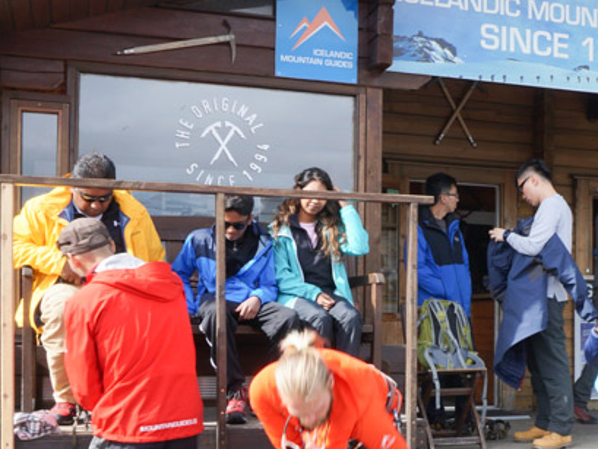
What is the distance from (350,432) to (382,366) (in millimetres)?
2212

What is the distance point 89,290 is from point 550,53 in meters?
4.09

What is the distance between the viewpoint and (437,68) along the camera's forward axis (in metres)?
6.25

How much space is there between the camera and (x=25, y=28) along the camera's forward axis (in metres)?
5.89

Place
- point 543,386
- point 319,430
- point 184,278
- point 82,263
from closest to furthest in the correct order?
point 319,430
point 82,263
point 184,278
point 543,386

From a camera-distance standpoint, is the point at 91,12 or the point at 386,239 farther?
the point at 386,239

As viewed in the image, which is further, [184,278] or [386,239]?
[386,239]

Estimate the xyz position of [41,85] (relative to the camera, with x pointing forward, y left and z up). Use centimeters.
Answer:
(587, 151, 81)

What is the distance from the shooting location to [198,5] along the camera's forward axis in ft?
19.9

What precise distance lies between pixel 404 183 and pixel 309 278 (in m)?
3.12

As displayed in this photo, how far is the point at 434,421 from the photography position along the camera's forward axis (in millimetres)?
6370

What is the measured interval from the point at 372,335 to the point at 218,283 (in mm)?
1382

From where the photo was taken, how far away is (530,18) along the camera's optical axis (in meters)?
6.48

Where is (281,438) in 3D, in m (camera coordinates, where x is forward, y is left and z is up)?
(3.43, 0.07, -0.83)

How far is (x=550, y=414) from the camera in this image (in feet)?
20.1

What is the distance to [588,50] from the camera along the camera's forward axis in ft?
21.6

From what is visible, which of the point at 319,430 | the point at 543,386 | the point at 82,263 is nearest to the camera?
the point at 319,430

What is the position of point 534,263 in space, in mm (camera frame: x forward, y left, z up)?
(6241, -1693, -273)

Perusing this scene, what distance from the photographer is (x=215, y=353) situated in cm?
456

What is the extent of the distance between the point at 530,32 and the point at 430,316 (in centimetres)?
220

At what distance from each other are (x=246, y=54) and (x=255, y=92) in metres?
0.24

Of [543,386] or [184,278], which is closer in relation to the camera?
[184,278]

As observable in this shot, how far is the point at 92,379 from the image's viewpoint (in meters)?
3.81
